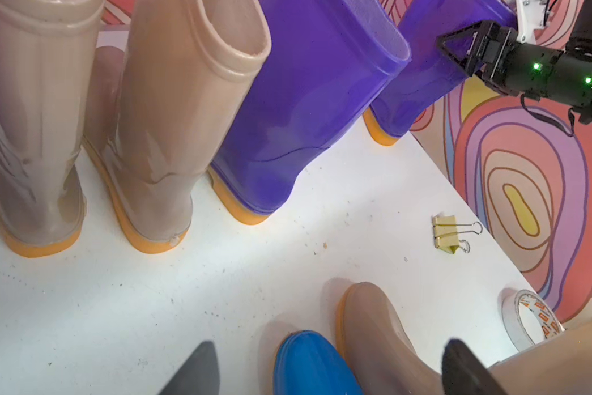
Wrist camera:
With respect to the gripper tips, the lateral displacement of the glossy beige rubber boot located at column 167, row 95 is 10.1 centimeters to the left.
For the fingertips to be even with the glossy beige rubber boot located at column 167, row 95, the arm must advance 16.2 centimeters.
